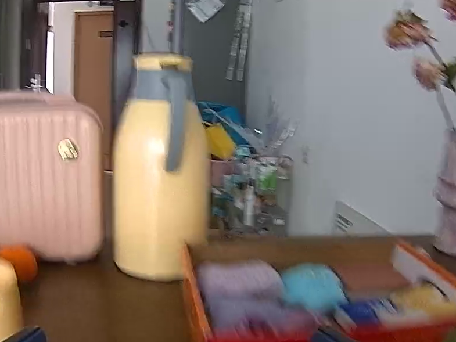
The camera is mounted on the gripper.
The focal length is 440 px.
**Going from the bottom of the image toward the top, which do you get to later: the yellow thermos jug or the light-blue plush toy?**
the yellow thermos jug

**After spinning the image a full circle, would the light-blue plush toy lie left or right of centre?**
right

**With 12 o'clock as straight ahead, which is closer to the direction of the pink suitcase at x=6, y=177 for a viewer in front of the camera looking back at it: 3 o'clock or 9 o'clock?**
3 o'clock

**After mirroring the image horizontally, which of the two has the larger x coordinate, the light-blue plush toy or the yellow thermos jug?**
the yellow thermos jug

